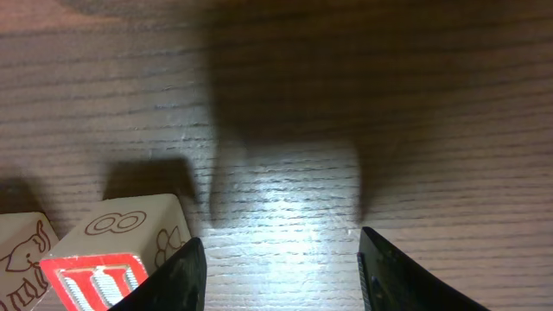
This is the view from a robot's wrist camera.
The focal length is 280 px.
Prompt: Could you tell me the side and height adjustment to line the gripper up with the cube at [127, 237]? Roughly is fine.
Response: Left: 43 mm and up: 15 mm

